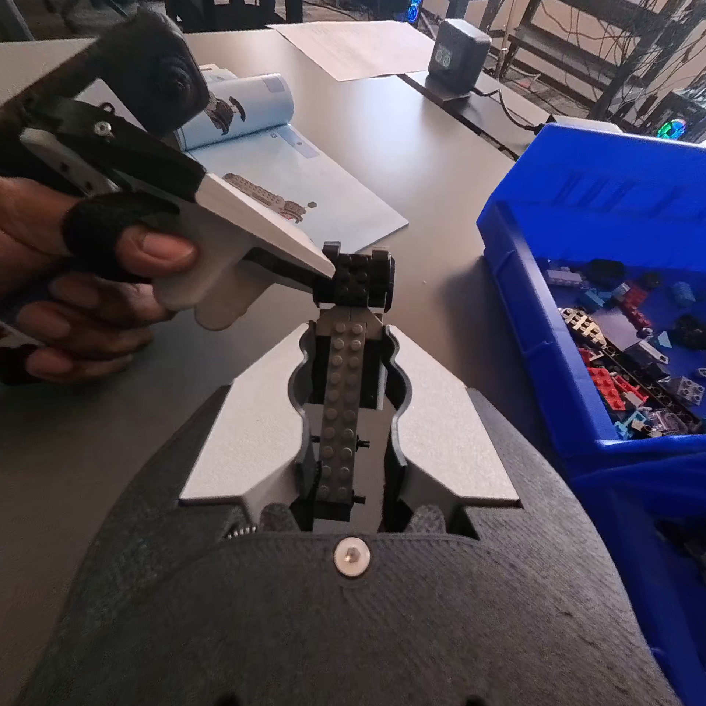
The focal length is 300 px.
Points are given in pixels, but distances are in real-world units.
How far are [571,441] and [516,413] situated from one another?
1.84 inches

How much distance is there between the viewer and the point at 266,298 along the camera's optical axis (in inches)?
8.83

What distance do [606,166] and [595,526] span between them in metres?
0.251

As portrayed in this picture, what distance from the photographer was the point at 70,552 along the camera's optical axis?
5.46 inches

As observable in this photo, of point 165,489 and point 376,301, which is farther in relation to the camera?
point 376,301

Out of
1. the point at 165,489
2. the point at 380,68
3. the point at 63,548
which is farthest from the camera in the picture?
the point at 380,68

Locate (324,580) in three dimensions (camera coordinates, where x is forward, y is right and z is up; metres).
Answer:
(0.047, -0.005, -0.036)

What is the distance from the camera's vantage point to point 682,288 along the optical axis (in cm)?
28.1

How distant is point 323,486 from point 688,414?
0.886ft

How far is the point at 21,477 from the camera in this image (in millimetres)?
150

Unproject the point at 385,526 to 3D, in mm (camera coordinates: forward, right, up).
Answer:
(162, 18, -95)

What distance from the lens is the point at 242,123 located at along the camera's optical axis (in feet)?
0.986

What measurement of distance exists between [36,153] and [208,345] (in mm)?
115

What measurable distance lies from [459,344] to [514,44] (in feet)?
12.658

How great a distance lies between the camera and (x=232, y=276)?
0.163 m

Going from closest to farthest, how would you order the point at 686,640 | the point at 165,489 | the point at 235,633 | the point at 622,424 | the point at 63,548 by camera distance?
the point at 235,633 < the point at 165,489 < the point at 686,640 < the point at 63,548 < the point at 622,424

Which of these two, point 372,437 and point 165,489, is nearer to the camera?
point 165,489

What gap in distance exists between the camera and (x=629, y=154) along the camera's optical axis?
0.218 metres

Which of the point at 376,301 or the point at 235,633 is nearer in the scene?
the point at 235,633

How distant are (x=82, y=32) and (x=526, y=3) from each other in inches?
137.06

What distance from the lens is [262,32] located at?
0.461 metres

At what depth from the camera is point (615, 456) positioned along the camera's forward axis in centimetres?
14.2

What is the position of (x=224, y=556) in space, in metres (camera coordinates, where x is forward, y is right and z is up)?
(0.050, -0.022, -0.034)
